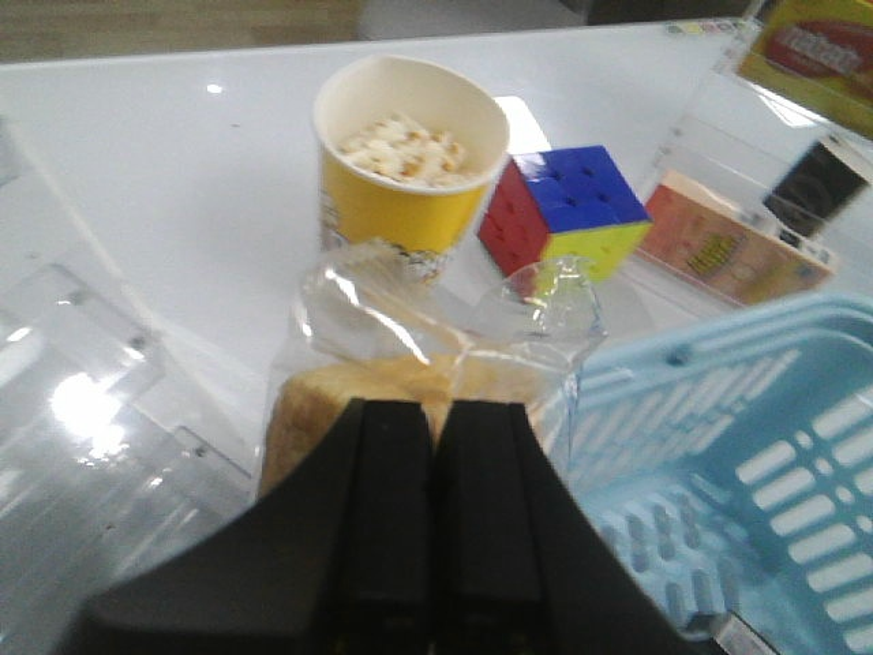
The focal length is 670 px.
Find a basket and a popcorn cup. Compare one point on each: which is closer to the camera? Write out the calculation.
Basket: pixel (719, 467), depth ≈ 47.5 cm
Popcorn cup: pixel (423, 221), depth ≈ 39.2 cm
Compare the depths: 39.2 < 47.5
Closer to the camera: popcorn cup
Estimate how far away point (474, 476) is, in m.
0.092
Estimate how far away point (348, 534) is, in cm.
8.0
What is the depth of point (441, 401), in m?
0.138
